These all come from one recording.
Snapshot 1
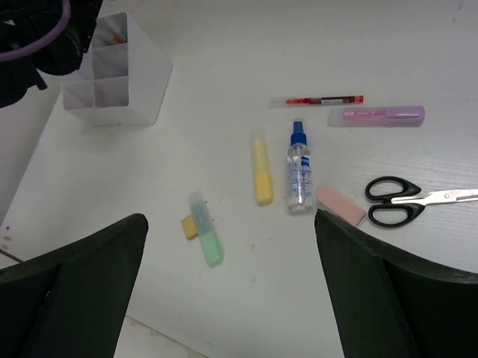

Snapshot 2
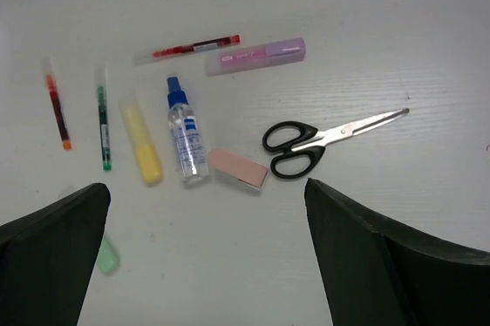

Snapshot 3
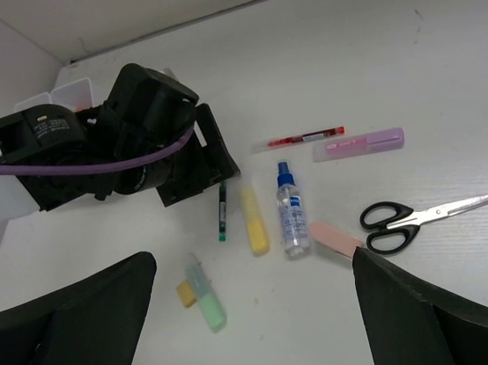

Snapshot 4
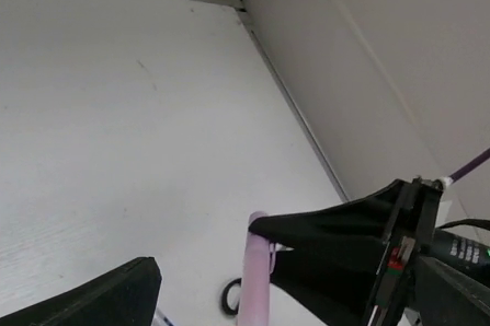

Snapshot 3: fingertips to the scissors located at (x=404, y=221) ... 0.305 m.
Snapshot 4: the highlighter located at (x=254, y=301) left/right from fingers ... Left by 0.018 m.
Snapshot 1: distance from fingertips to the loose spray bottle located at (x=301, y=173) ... 0.260 m.
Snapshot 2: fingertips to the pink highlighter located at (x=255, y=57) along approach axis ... 0.257 m.
